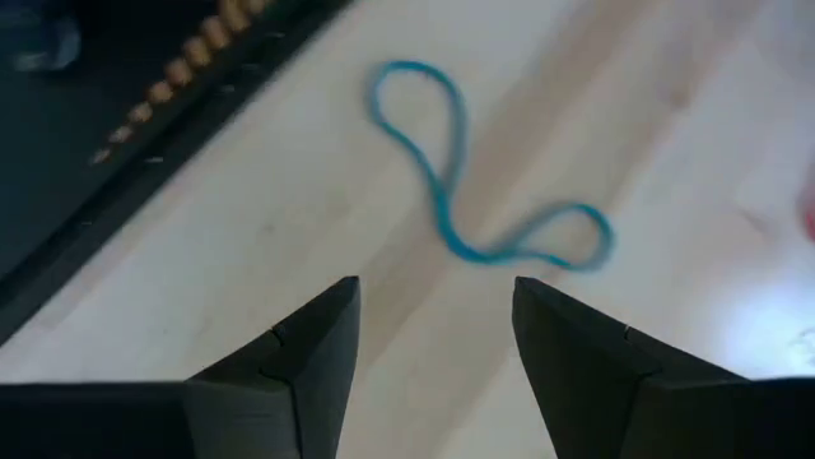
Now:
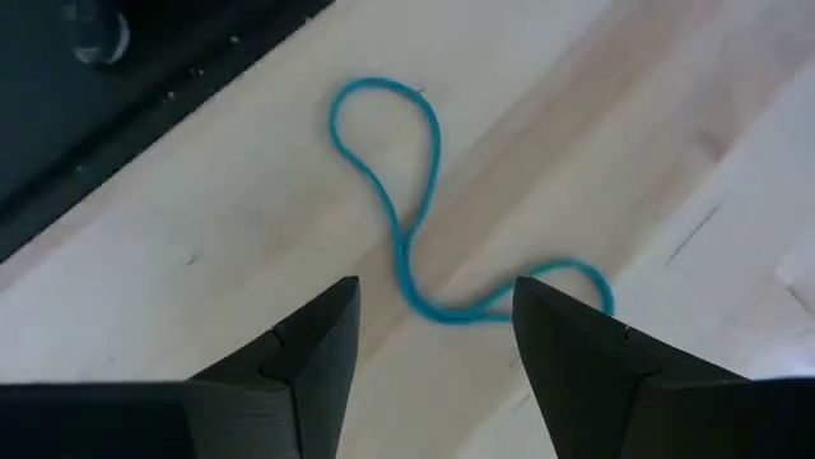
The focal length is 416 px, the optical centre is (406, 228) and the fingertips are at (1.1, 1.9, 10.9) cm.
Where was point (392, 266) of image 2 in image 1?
[434, 219]
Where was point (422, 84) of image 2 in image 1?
[444, 65]
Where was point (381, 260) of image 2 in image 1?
[424, 215]
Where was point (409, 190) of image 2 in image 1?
[442, 154]
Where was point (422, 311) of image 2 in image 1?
[461, 255]
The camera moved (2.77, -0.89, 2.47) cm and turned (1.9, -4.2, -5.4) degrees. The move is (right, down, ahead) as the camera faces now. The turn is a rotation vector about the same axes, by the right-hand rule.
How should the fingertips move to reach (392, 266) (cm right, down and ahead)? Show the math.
Same point in image 1: (434, 219)
Lens distortion: small
Corrected for the turn = (434, 219) rotated by (-1.9, 4.2, 5.4) degrees = (465, 237)
Disparity in x = 465 - 392 = 73 px
Pixels from centre = 465 - 406 = 59 px
Depth = (focal length * move right - pixels from centre * move ahead) / disparity = (416 * 2.77 - 59 * 2.47) / 73 = (1152.32 - 145.73) / 73 = 1006.59 / 73 = 13.8 cm
Right of the camera = (x - centre x) * depth / focal length = (392 - 406) * 13.8 / 416 = -0.5 cm
Down from the camera = (y - centre y) * depth / focal length = (266 - 228) * 13.8 / 416 = 1.3 cm
Offset = (right, down, depth) - fingertips = (-0.5, 1.3, 13.8) - (1.1, 1.9, 10.9) = (-1.6, -0.6, 2.9) cm
Would closing now pinch that exact spot? no
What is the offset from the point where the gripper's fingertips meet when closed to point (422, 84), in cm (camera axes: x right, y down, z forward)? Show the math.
Same point in image 1: (444, 65)
Lens distortion: small
Corrected for the turn = (444, 65) rotated by (-1.9, 4.2, 5.4) degrees = (489, 85)
Disparity in x = 489 - 422 = 67 px
Pixels from centre = 489 - 406 = 83 px
Depth = (focal length * move right - pixels from centre * move ahead) / disparity = (416 * 2.77 - 83 * 2.47) / 67 = (1152.32 - 205.01) / 67 = 947.31 / 67 = 14.1 cm
Right of the camera = (x - centre x) * depth / focal length = (422 - 406) * 14.1 / 416 = 0.5 cm
Down from the camera = (y - centre y) * depth / focal length = (84 - 228) * 14.1 / 416 = -4.9 cm
Offset = (right, down, depth) - fingertips = (0.5, -4.9, 14.1) - (1.1, 1.9, 10.9) = (-0.6, -6.8, 3.2) cm
Would closing now pinch that exact spot? no
